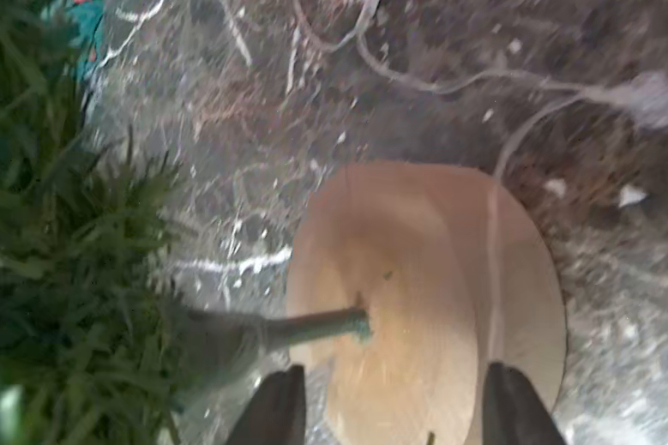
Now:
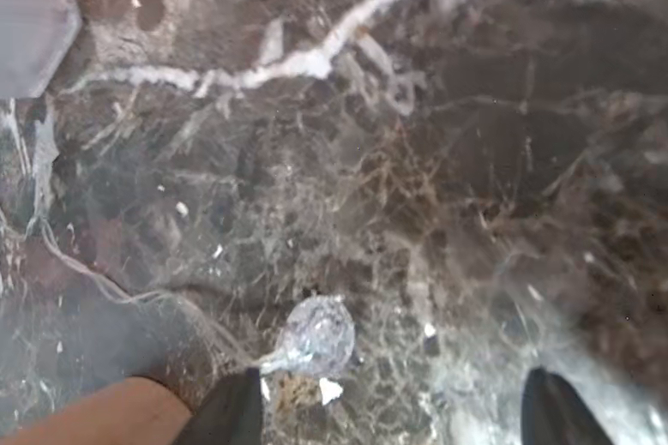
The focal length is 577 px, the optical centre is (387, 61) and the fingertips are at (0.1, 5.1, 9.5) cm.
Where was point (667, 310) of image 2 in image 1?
out of view
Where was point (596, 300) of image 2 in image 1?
out of view
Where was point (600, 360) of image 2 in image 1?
out of view
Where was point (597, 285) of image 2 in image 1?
out of view
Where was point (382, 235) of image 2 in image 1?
out of view
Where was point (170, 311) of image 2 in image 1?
[477, 121]
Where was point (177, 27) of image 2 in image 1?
out of view
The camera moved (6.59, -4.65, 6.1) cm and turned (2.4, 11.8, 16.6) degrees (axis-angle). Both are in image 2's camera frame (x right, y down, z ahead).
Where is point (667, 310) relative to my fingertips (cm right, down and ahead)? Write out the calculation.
In image 1: out of view, so can't triangulate
Depth ~ 9.5 cm
Right of the camera ~ 4.6 cm
Down from the camera ~ 3.8 cm
Offset = (right, down, depth) - fingertips = (4.6, 3.8, 9.5) - (0.1, 5.1, 9.5) = (4.5, -1.3, 0.0) cm
Between the fingers? maybe
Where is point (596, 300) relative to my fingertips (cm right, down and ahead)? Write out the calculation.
In image 1: out of view, so can't triangulate
Depth ~ 10.2 cm
Right of the camera ~ 3.7 cm
Down from the camera ~ 3.9 cm
Offset = (right, down, depth) - fingertips = (3.7, 3.9, 10.2) - (0.1, 5.1, 9.5) = (3.6, -1.2, 0.7) cm
Between the fingers? maybe
